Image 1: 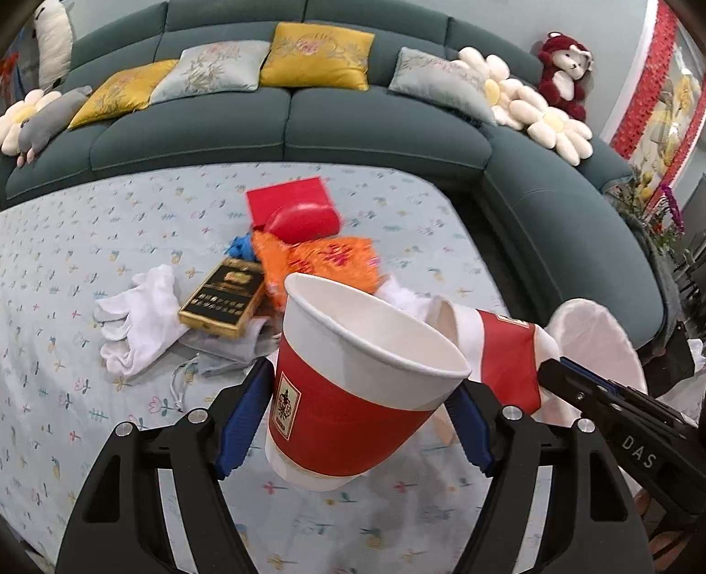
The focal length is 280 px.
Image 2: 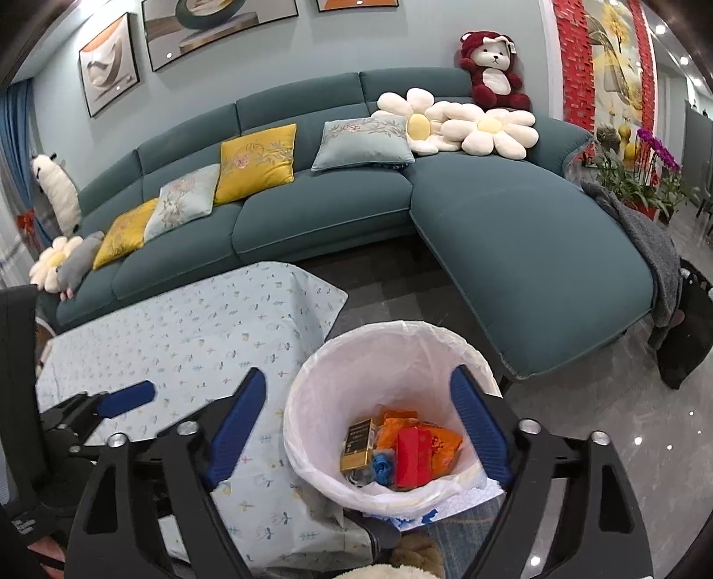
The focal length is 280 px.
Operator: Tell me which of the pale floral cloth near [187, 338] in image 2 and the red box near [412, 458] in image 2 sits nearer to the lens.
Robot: The red box is nearer.
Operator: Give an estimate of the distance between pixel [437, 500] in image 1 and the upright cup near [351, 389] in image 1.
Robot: They're about 0.172 m apart.
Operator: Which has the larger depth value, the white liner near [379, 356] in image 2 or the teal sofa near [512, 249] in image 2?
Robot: It would be the teal sofa.
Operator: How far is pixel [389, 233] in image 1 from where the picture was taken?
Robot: About 0.333 m from the camera.
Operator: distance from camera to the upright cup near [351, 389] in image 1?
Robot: The upright cup near [351, 389] in image 1 sits about 0.080 m away.
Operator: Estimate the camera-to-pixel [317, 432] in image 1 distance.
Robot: 0.090 m or so.
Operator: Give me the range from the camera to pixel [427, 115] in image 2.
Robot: Roughly 1.198 m.
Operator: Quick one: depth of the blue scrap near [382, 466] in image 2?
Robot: The depth is 0.356 m.
